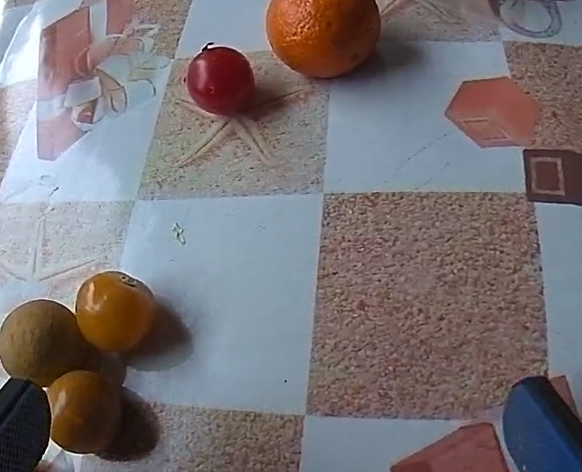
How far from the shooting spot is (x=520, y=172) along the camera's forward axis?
15.4cm

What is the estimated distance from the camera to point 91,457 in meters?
0.14

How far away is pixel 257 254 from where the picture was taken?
6.19 inches

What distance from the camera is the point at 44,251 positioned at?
17.3 cm

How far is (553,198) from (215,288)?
0.339ft

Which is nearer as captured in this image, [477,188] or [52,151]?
[477,188]

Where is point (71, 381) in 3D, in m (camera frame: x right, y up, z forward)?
(-0.057, -0.038, 0.129)

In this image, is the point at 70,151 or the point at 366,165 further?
the point at 70,151

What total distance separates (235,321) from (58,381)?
5.1 centimetres

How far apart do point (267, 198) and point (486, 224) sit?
0.07m

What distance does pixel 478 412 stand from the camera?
12.6 cm

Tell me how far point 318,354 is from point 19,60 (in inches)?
7.87

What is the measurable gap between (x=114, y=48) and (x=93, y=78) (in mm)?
17

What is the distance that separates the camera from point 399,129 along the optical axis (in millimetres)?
169

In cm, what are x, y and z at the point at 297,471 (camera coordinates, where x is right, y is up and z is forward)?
(0.2, -5.9, 12.7)

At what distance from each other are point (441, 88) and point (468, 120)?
1.6cm

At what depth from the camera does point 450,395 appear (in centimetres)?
12.9

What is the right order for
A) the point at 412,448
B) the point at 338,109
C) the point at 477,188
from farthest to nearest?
the point at 338,109, the point at 477,188, the point at 412,448

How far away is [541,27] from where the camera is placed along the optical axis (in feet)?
0.59

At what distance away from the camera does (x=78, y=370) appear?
141 mm

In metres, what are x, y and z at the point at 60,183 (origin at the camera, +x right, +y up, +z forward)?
(-0.084, 0.019, 0.185)

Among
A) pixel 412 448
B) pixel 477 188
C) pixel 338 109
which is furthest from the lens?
pixel 338 109

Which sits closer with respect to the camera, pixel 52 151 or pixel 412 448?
pixel 412 448
